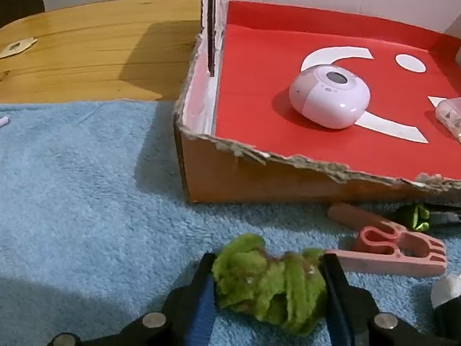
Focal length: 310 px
(1) To move the green clip near (x=446, y=216) to the centre of the picture, should it be slid left or right?
Solution: left
(2) If the pink round case near (x=330, y=97) were pushed sideways toward the image's middle, would it go right or left?
Solution: left
(3) Rotate the picture 90 degrees anticlockwise: which edge, bottom or top, is the blue towel near (x=55, y=227) now closer to?
Solution: bottom
